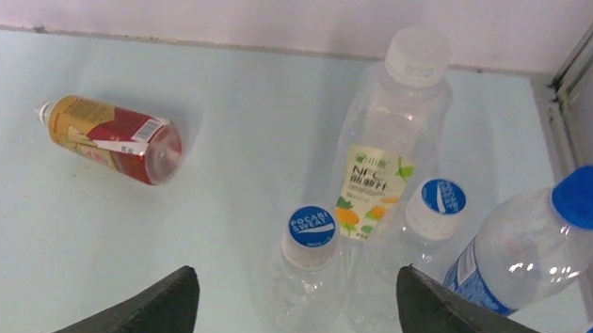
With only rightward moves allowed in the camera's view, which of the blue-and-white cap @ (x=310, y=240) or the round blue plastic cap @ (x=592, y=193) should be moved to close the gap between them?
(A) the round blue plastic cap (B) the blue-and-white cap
B
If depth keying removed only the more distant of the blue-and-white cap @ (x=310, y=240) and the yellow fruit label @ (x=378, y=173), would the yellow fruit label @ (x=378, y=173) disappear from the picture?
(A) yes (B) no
A
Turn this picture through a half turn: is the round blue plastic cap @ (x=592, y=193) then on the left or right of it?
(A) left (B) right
A
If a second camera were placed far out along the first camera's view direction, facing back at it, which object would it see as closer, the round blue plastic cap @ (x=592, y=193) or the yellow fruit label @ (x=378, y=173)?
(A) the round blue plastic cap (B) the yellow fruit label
B
